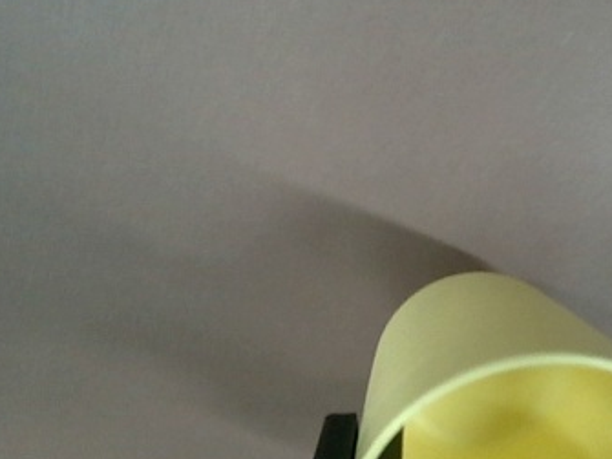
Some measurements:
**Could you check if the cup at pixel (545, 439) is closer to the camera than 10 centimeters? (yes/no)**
No.

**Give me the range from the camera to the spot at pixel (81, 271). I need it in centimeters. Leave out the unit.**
21.9

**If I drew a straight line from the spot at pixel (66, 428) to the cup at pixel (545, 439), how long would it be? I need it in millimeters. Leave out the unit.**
145

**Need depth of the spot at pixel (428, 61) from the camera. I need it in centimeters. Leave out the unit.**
19.6

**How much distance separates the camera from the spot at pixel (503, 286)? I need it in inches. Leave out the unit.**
7.4

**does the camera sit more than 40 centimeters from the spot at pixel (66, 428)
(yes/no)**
No.

